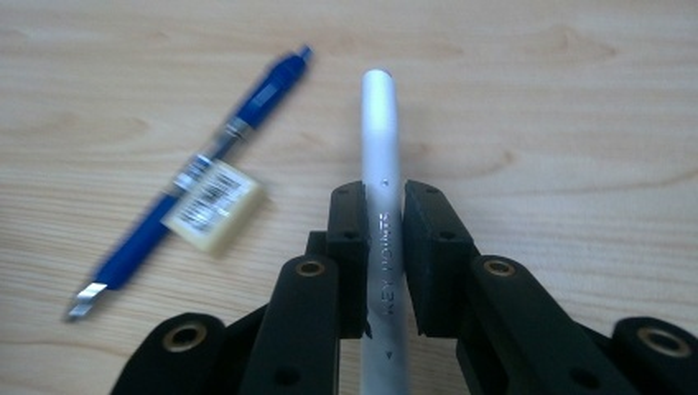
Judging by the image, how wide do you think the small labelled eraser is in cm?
Best guess: 3.1 cm.
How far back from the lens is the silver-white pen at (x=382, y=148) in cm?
The depth is 11.2 cm.
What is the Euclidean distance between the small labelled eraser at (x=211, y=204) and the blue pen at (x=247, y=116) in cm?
roughly 4.5 cm
